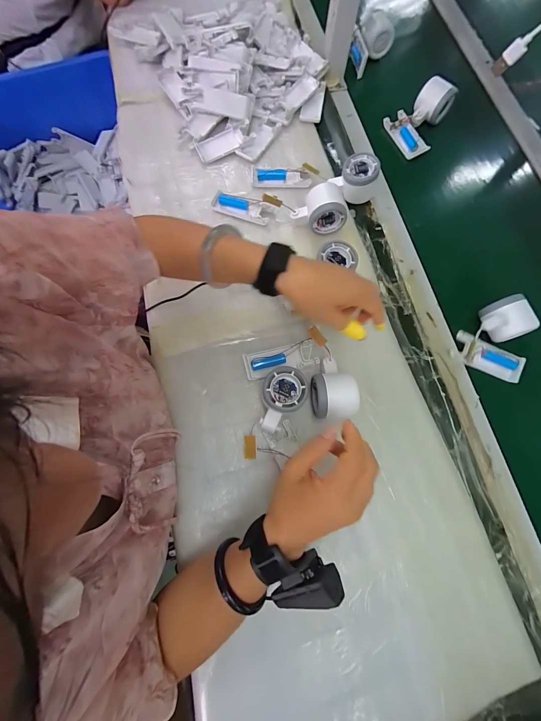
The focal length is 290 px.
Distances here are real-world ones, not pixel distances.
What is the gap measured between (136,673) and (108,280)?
1.155 ft

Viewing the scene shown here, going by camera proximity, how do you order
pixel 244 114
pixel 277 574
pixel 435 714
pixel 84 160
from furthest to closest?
1. pixel 84 160
2. pixel 244 114
3. pixel 435 714
4. pixel 277 574

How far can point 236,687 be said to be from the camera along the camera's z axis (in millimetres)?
331

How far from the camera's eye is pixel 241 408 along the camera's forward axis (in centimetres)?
40.4

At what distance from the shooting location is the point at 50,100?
0.706m

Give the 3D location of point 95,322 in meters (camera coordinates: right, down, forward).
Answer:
(-0.167, -0.036, 0.280)

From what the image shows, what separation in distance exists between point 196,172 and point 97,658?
629mm

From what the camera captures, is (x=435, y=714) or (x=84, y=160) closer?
(x=435, y=714)

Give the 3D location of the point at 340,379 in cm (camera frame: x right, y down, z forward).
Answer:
(9.3, 2.5, 38.7)

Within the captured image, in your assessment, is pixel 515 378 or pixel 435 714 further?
pixel 515 378

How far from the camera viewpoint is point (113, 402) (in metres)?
0.288

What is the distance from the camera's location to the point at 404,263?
0.486 m

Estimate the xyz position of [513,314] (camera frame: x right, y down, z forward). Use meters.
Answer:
(0.341, -0.065, 0.412)

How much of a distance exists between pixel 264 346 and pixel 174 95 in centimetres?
50.1

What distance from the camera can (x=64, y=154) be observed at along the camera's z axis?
77.3 cm

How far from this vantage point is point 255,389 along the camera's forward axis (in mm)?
410

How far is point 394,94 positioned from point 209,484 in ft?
2.592

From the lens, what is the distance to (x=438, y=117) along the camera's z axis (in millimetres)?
569

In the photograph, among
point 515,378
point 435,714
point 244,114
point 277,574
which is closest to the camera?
point 277,574

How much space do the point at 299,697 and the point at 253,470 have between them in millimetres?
240

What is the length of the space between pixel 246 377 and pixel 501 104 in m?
0.794

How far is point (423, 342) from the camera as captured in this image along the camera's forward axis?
445 millimetres
